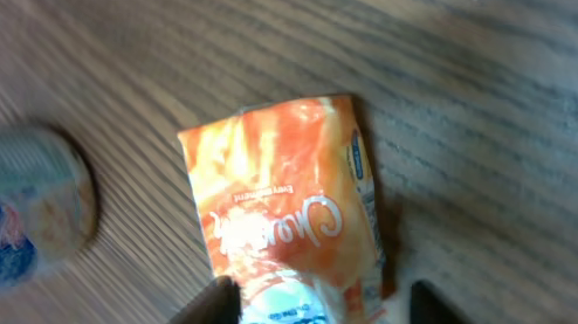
Under 0.74 inches from my fingertips to the orange-and-white tissue pack at x=281, y=177?
1: Yes
2: No
Answer: 2
